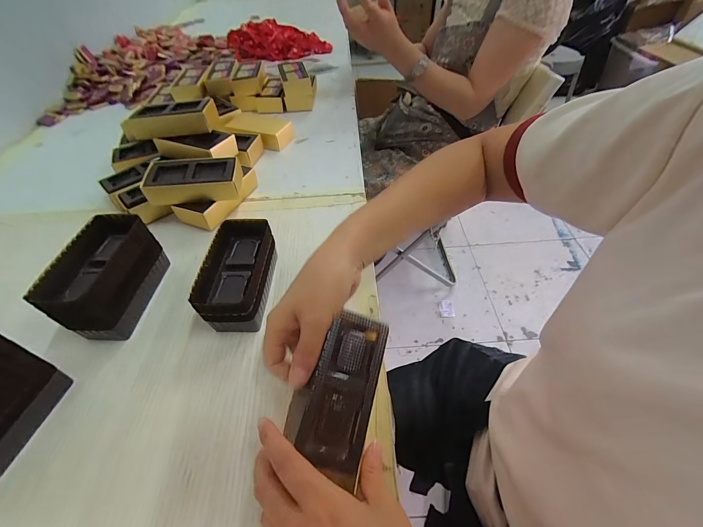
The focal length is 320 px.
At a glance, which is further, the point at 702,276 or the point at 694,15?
the point at 694,15

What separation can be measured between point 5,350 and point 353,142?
0.51m

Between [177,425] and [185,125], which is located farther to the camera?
[185,125]

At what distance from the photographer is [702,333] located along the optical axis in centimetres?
16.0

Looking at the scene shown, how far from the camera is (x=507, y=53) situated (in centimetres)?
64.2

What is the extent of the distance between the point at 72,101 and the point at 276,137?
59.6cm

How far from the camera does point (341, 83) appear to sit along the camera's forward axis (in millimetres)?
831

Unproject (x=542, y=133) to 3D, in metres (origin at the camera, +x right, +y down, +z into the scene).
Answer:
(0.158, -0.107, 0.263)

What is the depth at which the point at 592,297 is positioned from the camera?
227mm

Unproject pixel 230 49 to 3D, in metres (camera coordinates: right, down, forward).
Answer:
(-0.363, -0.642, 0.953)

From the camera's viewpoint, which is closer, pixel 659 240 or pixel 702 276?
pixel 702 276

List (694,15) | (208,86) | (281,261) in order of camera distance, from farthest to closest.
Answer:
(694,15) → (208,86) → (281,261)

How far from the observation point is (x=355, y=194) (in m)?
0.47

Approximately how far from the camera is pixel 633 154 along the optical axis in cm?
20.9

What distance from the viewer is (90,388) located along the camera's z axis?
0.30m

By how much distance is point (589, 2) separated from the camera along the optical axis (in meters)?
1.85

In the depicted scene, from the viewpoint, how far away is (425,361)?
1.808 feet

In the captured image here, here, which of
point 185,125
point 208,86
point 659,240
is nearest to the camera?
point 659,240

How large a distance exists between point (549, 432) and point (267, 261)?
297mm

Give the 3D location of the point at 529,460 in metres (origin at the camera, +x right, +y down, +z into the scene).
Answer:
(0.155, 0.171, 0.276)

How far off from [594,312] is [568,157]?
0.12 meters

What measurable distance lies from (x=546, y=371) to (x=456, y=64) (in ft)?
2.34

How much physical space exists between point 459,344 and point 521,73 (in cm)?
61.7
